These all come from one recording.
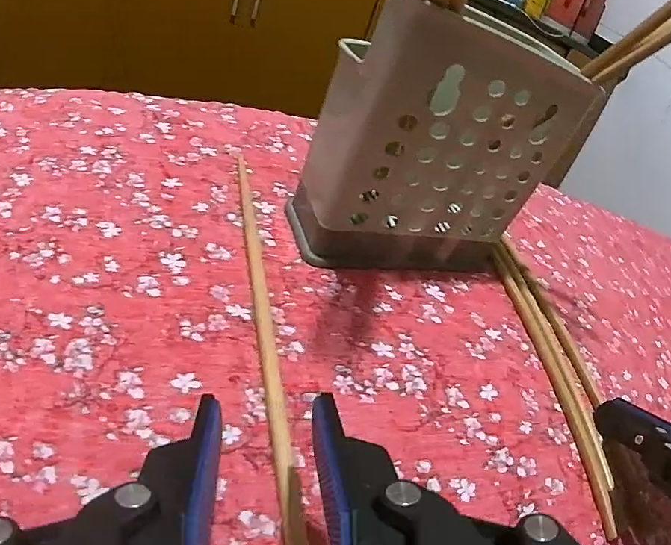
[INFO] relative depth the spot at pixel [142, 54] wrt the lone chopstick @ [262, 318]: 0.943 m.
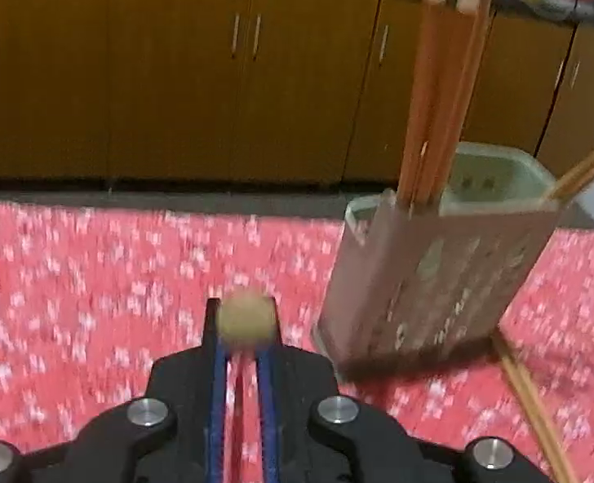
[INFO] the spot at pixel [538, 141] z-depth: 1.784 m.
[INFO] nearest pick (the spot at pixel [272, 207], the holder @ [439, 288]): The holder @ [439, 288].
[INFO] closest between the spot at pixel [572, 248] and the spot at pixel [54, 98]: The spot at pixel [572, 248].
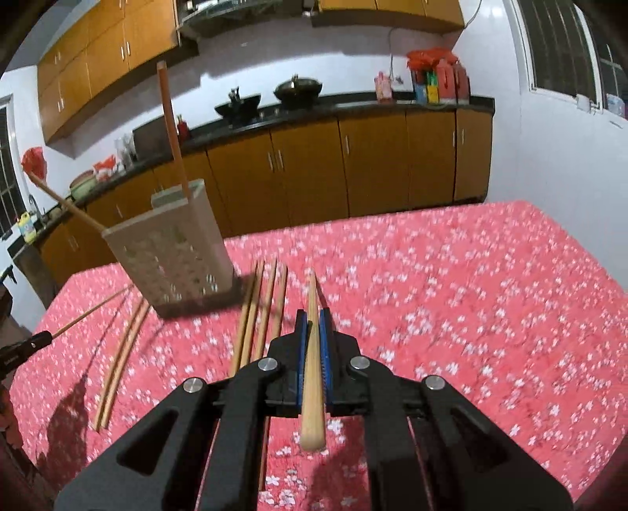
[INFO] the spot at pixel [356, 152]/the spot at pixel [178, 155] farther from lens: The spot at pixel [356, 152].
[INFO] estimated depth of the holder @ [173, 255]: 0.232 m.
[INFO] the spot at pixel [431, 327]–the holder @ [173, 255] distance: 0.280 m.
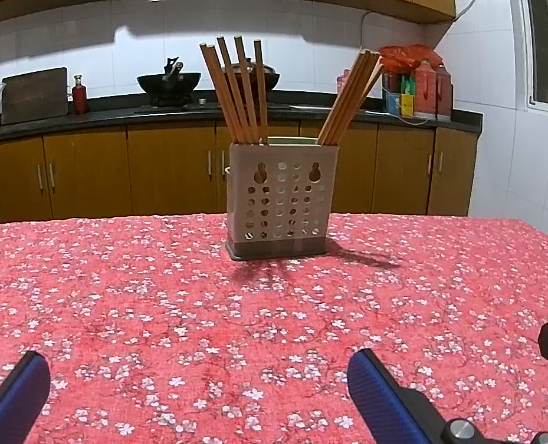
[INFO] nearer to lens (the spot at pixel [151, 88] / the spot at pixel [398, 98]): The spot at pixel [151, 88].
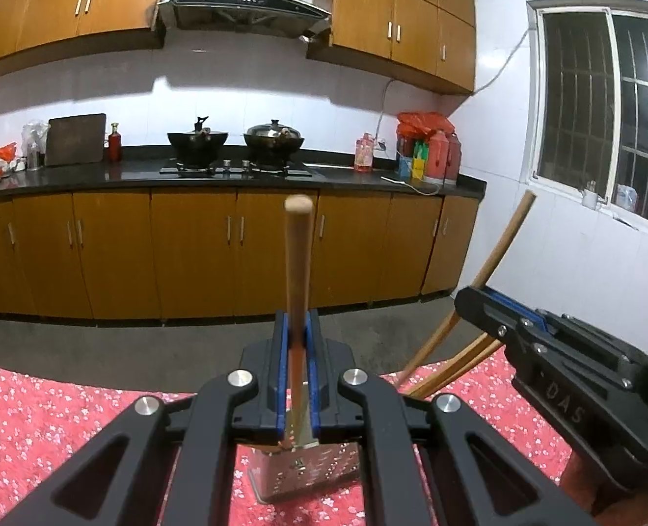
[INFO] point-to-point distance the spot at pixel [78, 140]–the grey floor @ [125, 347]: 1.216 m.
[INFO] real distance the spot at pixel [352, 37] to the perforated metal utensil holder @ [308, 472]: 1.770 m.
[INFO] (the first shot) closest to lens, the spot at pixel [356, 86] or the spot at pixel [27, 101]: The spot at pixel [356, 86].
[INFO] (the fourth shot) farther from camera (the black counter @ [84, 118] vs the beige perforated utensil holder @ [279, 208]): The black counter.
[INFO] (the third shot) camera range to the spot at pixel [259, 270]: 0.334 m.
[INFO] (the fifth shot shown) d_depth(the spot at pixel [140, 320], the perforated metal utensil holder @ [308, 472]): 1.126 m.
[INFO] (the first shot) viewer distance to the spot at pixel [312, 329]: 0.211 m.
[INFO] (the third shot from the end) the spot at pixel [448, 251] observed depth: 0.306 m.
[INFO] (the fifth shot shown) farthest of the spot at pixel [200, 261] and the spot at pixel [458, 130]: The spot at pixel [458, 130].
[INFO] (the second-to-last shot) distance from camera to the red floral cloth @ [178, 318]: 0.322 m.
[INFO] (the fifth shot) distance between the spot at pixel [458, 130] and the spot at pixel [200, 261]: 1.958 m.
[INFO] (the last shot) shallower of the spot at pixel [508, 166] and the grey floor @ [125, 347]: The grey floor @ [125, 347].
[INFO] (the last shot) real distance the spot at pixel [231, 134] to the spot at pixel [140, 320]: 1.192 m.
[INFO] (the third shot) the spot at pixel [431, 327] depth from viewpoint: 0.216 m.
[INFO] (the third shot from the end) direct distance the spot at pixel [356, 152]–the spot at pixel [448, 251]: 1.171 m.
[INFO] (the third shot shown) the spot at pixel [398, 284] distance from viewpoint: 0.274 m.
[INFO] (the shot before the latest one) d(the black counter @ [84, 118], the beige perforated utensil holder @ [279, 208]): 1.418 m.
